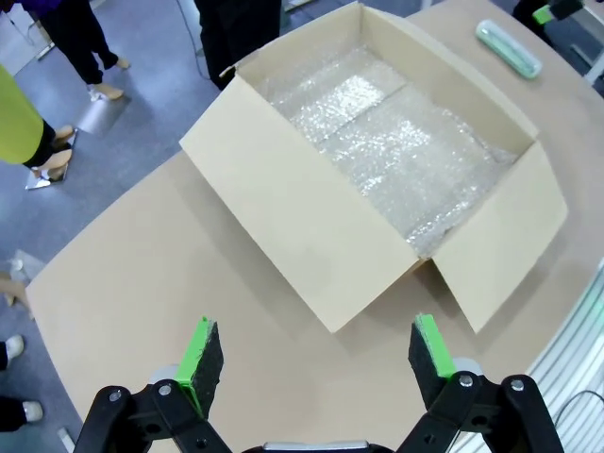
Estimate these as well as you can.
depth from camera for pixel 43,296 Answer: Looks like 17.7in.
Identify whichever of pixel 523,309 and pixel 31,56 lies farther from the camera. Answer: It would be pixel 31,56.
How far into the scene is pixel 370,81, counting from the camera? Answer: Estimated at 21.1in.
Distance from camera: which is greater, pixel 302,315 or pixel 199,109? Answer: I'd go with pixel 199,109.
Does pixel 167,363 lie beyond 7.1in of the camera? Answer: Yes.
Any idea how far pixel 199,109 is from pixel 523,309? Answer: Estimated: 66.5in.
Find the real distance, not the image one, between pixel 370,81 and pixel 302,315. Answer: They're about 15.6in apart.
